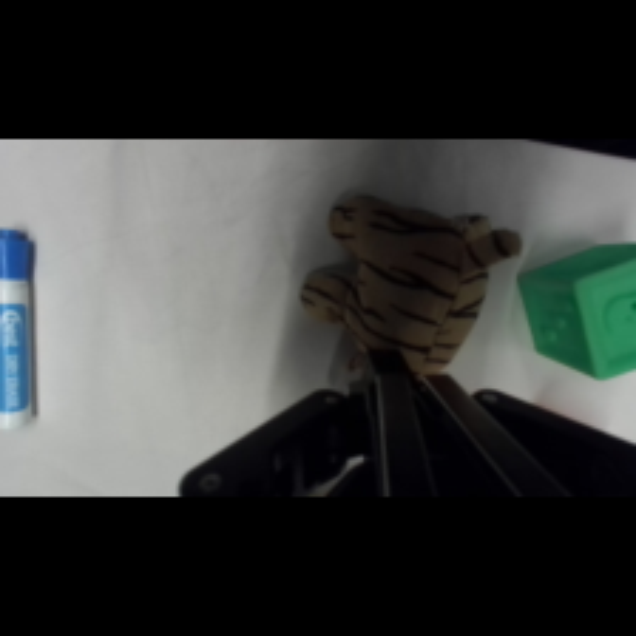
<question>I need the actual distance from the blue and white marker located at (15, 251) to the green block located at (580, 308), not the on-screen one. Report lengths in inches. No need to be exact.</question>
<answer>13</answer>
